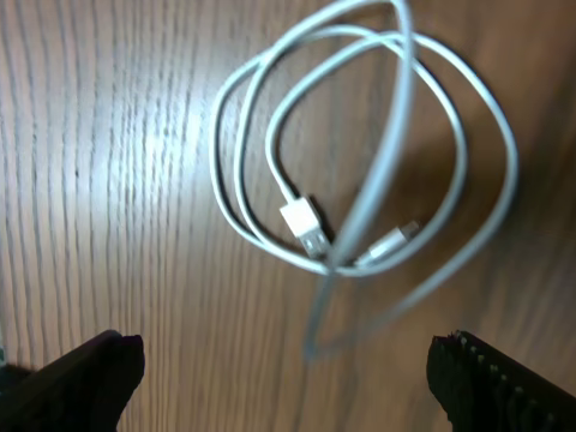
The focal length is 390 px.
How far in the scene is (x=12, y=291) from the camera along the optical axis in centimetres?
22.8

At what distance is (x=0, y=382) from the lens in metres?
0.236

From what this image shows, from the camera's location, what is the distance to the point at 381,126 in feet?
0.518

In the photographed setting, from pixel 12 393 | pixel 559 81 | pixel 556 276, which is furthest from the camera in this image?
pixel 556 276

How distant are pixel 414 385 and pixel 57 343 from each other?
0.679ft

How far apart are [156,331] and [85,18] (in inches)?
6.22

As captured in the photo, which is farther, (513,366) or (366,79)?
(366,79)

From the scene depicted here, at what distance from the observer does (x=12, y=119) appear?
0.192 metres

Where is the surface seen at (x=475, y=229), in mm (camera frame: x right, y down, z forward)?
(79, 6, 163)

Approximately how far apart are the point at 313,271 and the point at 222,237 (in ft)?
0.153

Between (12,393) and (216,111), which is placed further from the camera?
(216,111)

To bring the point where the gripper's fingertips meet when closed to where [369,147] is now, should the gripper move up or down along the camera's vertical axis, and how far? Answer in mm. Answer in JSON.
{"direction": "up", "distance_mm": 62}

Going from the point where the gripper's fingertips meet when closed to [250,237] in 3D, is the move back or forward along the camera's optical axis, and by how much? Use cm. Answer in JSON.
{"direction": "forward", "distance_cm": 8.8}

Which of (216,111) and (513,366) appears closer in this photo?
(513,366)

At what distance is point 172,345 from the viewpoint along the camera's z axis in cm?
21.5

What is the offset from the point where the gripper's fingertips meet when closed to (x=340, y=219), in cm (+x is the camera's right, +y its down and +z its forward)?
(2.4, -3.2, 7.8)

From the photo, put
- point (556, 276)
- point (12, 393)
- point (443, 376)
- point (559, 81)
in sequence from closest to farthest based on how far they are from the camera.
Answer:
point (12, 393) → point (443, 376) → point (559, 81) → point (556, 276)

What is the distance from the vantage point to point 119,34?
0.551 ft

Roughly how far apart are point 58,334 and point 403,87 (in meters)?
0.233

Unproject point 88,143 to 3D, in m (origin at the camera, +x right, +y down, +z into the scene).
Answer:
(-0.097, -0.035, 0.187)

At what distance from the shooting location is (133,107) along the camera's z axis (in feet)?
0.581

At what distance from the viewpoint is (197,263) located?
0.196 meters

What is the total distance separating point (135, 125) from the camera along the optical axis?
0.180 meters

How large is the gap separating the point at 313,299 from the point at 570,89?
13.4 centimetres

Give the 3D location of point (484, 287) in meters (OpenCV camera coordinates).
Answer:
(0.086, 0.031, 0.170)

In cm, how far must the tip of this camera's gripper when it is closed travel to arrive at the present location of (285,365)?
11.8

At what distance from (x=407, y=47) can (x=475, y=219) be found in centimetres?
7.4
